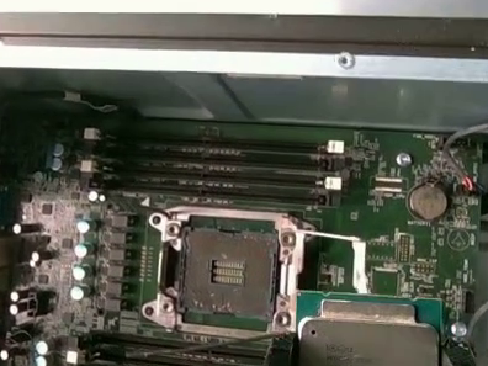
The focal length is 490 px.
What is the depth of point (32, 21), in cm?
15.7
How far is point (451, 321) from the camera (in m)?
0.269
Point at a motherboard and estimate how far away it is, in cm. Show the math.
Pixel: (170, 237)
Endpoints: (11, 285), (475, 250)
Apparent span = √((475 - 11)² + (285 - 250)²) = 465 px
Actual span ≈ 27.9 cm
Depth = focal length × actual span / apparent span = 490 × 27.9 / 465 = 29.4 cm
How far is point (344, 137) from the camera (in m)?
0.283
